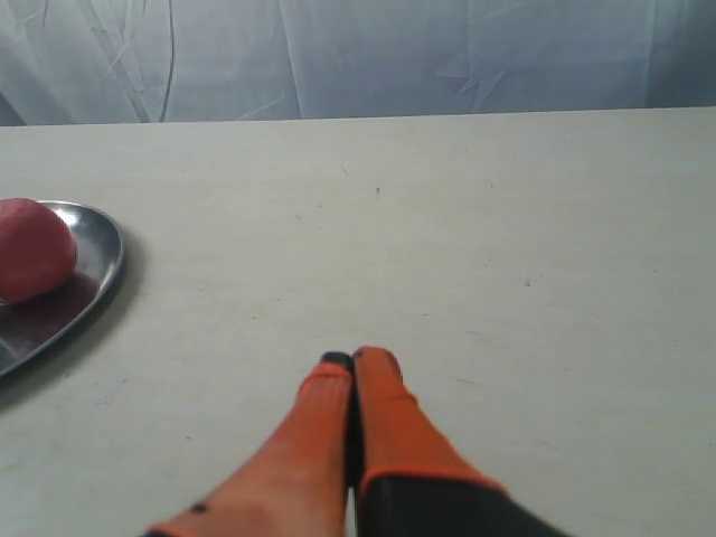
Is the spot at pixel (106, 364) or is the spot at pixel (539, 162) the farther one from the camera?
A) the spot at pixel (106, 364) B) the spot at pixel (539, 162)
B) the spot at pixel (539, 162)
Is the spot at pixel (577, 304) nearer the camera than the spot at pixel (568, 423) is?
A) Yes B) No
B) No
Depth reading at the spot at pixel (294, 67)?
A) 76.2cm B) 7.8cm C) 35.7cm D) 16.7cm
A) 76.2cm
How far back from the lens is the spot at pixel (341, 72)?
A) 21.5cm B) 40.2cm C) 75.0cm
C) 75.0cm
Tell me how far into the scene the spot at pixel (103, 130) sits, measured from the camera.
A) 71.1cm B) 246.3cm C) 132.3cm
A) 71.1cm
